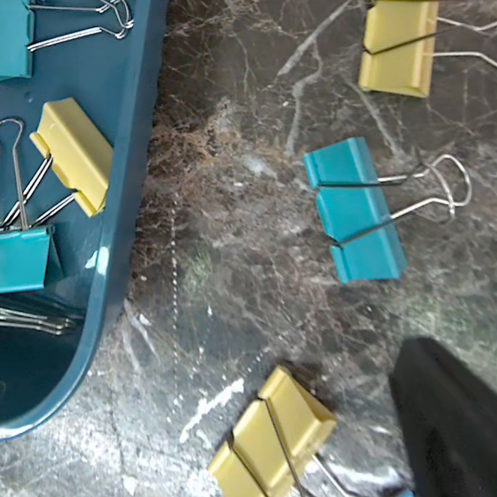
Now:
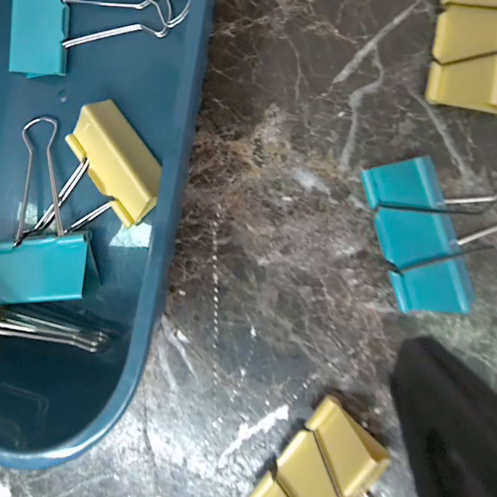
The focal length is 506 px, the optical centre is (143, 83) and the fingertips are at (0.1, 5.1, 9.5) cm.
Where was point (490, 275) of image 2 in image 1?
[421, 245]
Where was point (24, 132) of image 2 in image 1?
out of view
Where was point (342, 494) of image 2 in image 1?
[290, 454]
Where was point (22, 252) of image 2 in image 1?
out of view
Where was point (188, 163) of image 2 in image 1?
[146, 155]
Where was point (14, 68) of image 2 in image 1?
out of view
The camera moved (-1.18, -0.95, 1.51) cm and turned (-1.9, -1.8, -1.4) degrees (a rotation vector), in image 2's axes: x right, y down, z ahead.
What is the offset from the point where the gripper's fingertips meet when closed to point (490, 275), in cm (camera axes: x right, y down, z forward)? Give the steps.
Same point in image 1: (421, 245)
Lens distortion: small
With the camera's turn undone = (421, 245) rotated by (1.9, 1.8, 1.4) degrees = (435, 236)
Shift in x = 435 - 490 = -55 px
Pixels from centre = 435 - 143 = 292 px
Depth = (focal length × move right - pixels from centre × move ahead) / shift = (506 × (-1.18) - 292 × 1.51) / (-55) = (-597.08 - 440.92) / (-55) = -1038 / (-55) = 18.9 cm
Right of the camera ≈ 13.0 cm
Down from the camera ≈ 6.7 cm
From the fingertips = (right, down, depth) - fingertips = (13.0, 6.7, 18.9) - (0.1, 5.1, 9.5) = (12.9, 1.6, 9.4) cm
Would closing now pinch that exact spot? no
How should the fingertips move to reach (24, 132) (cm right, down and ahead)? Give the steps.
Same point in image 1: out of view, so can't triangulate
Estimated depth ≈ 25.7 cm
Right of the camera ≈ -6.0 cm
Down from the camera ≈ 2.3 cm
From the fingertips = (right, down, depth) - fingertips = (-6.0, 2.3, 25.7) - (0.1, 5.1, 9.5) = (-6.1, -2.8, 16.2) cm
Would closing now pinch that exact spot? no
